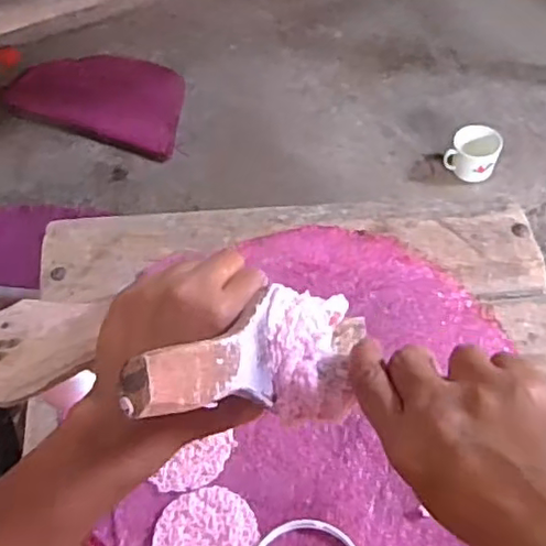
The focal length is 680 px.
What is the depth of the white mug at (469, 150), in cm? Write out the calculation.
Edge pixels: (486, 125), (459, 180)
Physical size ≈ 10.2 cm
Size in pixels = √((486 - 459)² + (180 - 125)²) = 61 px
Depth = focal length · physical size / size in pixels = 680 · 10.2 / 61 = 113.7 cm
